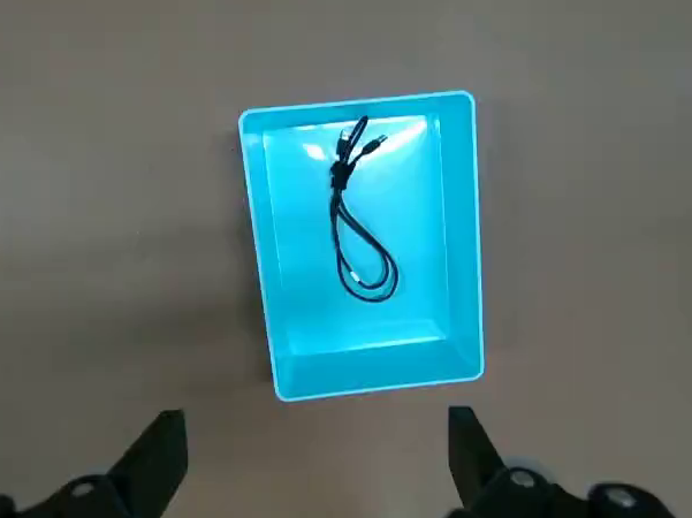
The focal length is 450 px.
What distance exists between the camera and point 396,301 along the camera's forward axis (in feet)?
1.941

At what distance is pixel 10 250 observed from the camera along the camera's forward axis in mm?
549

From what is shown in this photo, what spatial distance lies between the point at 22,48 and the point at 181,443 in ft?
1.880

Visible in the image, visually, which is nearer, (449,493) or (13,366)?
(13,366)

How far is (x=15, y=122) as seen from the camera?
1.710 ft

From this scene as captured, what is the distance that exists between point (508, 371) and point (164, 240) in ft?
1.614

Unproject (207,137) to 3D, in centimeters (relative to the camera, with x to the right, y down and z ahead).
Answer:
(-16.7, -14.7, 53.7)

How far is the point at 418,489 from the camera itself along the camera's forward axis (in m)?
0.641

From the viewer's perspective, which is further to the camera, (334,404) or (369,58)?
(334,404)

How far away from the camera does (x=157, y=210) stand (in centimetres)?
55.1

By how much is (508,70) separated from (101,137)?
1.639 feet

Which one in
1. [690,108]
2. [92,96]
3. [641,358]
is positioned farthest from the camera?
[641,358]

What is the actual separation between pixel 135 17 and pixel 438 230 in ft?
1.446

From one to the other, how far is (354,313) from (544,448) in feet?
1.129

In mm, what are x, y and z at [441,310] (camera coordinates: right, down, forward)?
(127, 68, 595)

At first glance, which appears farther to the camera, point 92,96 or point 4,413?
point 4,413

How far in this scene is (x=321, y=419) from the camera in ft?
2.023

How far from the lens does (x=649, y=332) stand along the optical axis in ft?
2.027

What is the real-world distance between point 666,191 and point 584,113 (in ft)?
0.511

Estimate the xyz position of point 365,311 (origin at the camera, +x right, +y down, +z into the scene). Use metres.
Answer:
(0.026, 0.069, 0.593)

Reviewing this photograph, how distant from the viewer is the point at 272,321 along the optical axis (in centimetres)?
51.8

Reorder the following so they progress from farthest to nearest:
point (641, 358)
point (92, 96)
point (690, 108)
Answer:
point (641, 358) → point (690, 108) → point (92, 96)

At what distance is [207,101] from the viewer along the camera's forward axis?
0.530 m
